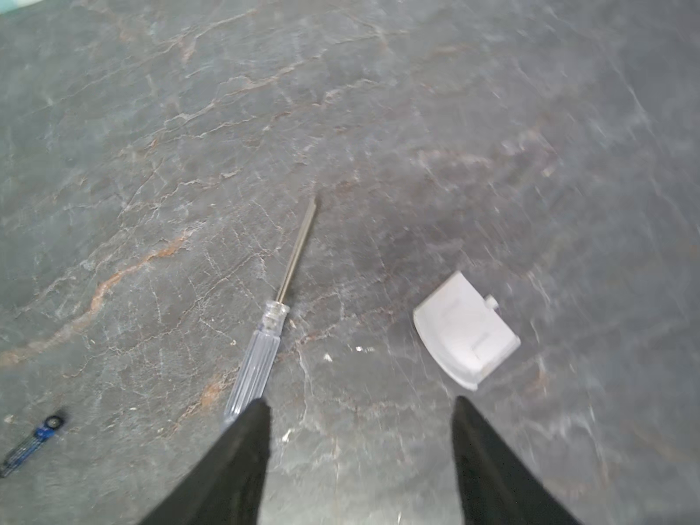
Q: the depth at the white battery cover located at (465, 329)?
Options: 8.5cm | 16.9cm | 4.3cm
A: 16.9cm
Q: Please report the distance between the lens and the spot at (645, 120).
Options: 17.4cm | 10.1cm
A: 17.4cm
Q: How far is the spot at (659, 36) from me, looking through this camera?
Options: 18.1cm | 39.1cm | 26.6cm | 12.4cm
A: 18.1cm
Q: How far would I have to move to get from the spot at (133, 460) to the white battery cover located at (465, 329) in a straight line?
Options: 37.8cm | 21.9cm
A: 21.9cm
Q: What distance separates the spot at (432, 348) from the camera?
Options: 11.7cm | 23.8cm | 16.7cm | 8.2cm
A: 16.7cm
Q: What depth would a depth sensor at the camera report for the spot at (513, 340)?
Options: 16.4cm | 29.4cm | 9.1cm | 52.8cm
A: 16.4cm
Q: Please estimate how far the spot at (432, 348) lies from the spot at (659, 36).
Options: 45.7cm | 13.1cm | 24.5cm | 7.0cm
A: 24.5cm
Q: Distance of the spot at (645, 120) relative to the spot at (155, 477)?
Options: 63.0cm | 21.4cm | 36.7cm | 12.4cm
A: 36.7cm
